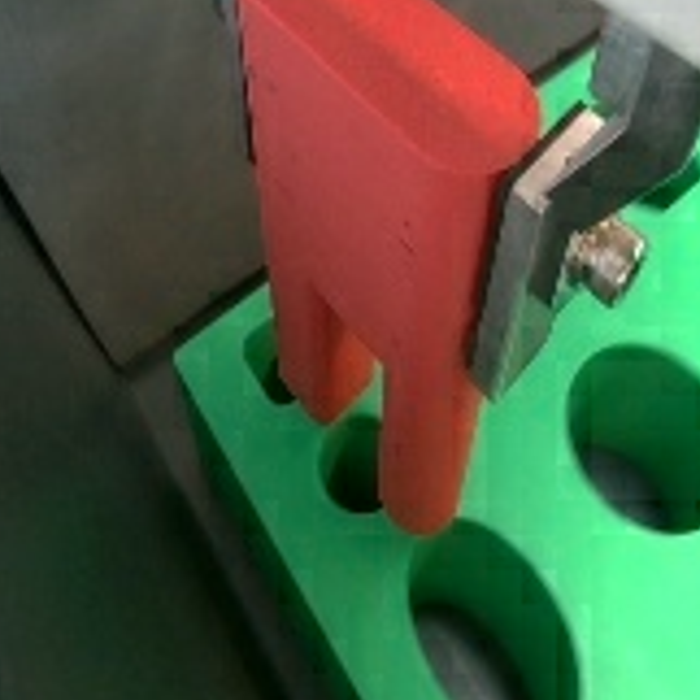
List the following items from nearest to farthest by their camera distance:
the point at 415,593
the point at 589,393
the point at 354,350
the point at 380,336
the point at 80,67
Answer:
the point at 380,336 → the point at 354,350 → the point at 415,593 → the point at 589,393 → the point at 80,67

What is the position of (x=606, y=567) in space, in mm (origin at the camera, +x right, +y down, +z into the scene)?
(73, 46, 194)

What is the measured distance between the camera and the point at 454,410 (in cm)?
15.3

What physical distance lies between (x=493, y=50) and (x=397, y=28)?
0.018 metres

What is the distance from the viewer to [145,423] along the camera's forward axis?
0.274 m

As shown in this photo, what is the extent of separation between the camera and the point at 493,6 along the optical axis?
13.86 inches

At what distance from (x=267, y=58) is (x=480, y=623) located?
16.2 cm

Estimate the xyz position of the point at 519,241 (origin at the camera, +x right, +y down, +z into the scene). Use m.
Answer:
(0.027, -0.013, 0.111)

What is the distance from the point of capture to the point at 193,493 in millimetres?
260

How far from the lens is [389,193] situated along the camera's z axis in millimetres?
123

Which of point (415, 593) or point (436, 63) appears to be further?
point (415, 593)

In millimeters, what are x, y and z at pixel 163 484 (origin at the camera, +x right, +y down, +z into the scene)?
(-69, 37, 248)

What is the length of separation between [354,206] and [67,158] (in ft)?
0.579

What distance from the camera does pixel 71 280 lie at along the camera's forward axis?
0.269 metres

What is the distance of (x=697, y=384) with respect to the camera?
226mm

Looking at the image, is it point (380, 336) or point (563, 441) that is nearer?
point (380, 336)

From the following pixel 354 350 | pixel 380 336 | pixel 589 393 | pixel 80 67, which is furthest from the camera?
pixel 80 67

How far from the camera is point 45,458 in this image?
5.90 inches

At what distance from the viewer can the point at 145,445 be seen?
25.4 cm

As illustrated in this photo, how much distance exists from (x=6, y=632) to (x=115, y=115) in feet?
0.684

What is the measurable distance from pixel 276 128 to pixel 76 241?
155 mm

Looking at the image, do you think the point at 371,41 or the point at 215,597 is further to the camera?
the point at 215,597

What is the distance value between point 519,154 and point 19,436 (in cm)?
10.9
